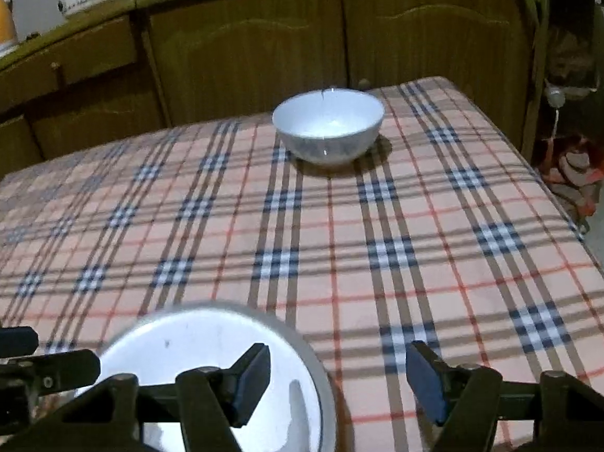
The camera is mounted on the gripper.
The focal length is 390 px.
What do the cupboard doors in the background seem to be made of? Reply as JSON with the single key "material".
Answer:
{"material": "wood"}
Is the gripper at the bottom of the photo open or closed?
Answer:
Open
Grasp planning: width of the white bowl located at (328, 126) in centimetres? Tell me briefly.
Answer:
About 11.1 centimetres across.
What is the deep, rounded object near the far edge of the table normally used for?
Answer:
It is a bowl, normally used for holding or serving food.
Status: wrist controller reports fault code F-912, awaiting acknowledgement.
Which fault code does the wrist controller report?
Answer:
The wrist controller reports fault code F-912.
